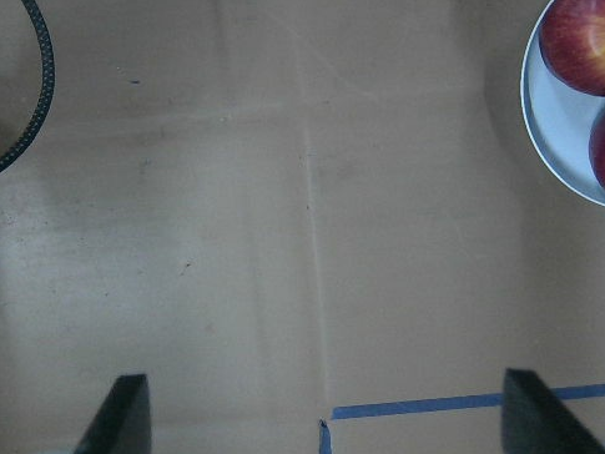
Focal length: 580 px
Right or left? Which way must the plate at (560, 114) be moved for it to appear horizontally centred in the photo?
Answer:
left
If the gripper has to get away from the plate at (560, 114), which way should it move vertically in the image, down or up?
Answer:
down
After the gripper moves 50 centimetres in its pointing direction, are the fingertips short of the point level with the plate at (560, 114)?
Answer:
no
